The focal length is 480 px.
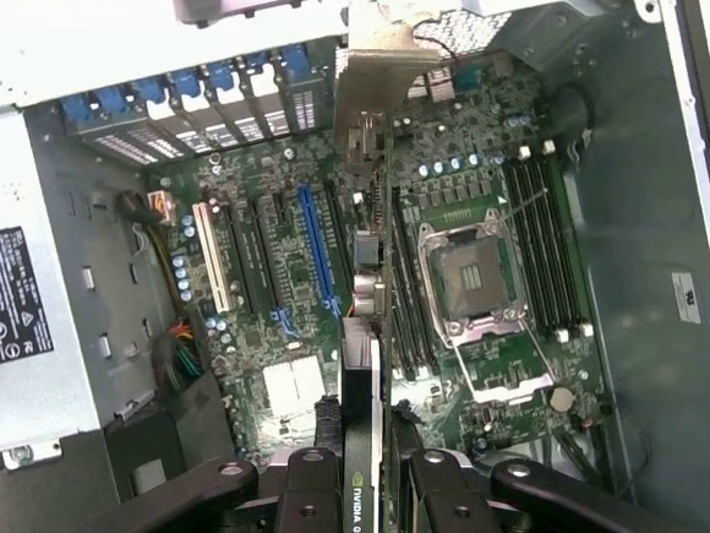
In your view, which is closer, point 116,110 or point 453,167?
point 116,110

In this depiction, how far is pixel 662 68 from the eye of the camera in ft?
0.840

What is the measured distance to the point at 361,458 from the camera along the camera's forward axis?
0.133 metres

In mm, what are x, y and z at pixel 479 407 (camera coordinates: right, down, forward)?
(102, 116, 397)

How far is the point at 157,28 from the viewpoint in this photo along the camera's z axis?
39.7 centimetres

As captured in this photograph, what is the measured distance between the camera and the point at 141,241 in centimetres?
33.8

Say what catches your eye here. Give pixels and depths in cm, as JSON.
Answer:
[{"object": "processor socket", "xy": [473, 271], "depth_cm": 39.4}, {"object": "gpu", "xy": [364, 375], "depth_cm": 13.7}]

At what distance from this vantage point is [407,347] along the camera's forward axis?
392 mm

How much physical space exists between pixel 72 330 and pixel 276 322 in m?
0.170

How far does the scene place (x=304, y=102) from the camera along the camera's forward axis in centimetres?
31.3

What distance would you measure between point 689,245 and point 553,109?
164 mm

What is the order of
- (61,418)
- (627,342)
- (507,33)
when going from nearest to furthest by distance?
(61,418) < (507,33) < (627,342)

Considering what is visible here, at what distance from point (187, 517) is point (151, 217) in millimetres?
280

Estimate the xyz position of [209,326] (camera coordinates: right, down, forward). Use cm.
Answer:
(-11.5, 4.8, 37.9)

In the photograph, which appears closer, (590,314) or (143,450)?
(143,450)

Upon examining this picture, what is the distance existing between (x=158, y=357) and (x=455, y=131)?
283mm

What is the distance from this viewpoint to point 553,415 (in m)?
0.402

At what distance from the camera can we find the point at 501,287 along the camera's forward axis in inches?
15.58
